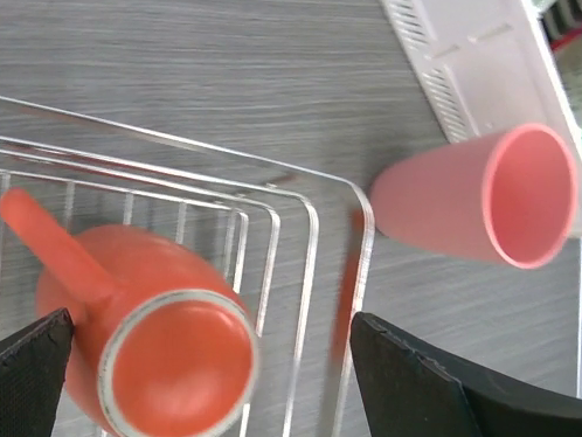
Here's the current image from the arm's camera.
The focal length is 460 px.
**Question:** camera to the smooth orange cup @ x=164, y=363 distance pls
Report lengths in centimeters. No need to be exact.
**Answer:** 15

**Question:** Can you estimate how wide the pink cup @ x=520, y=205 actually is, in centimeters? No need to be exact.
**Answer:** 7

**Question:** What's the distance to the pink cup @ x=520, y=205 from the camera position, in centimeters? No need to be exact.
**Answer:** 28

